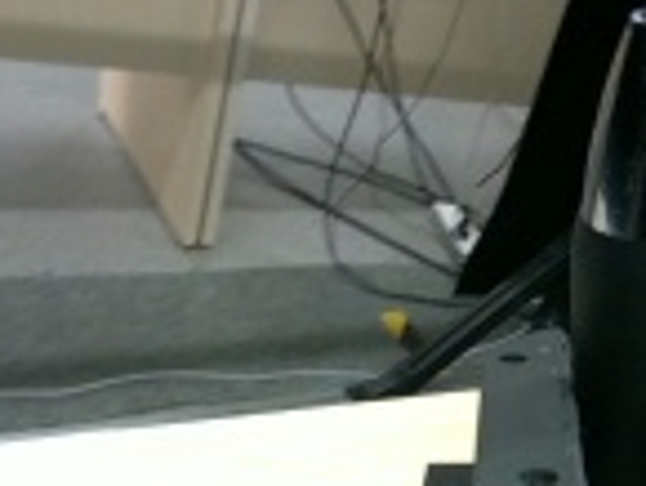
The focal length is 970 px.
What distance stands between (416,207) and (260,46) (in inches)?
23.94

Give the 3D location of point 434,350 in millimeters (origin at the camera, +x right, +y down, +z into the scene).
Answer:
(187, 177, 1605)

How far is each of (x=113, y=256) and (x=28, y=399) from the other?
0.358m

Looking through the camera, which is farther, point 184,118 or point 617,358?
point 184,118

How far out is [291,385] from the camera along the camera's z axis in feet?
5.414

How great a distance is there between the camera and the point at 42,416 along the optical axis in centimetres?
148.5

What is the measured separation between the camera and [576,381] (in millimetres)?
92

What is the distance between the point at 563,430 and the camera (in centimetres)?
8.5

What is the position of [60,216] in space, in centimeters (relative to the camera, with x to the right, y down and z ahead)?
(-44.8, -4.1, 186.8)

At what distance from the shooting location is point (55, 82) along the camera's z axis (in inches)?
92.46

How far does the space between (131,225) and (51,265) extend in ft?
0.673

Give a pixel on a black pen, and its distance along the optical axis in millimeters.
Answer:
[643, 363], 87 millimeters

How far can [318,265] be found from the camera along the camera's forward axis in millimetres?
1874

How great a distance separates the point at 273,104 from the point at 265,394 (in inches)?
29.96

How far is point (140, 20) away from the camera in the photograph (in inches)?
63.25

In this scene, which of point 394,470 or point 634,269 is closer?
point 634,269

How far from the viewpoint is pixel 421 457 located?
1.552 ft

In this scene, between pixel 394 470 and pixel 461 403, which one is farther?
pixel 461 403
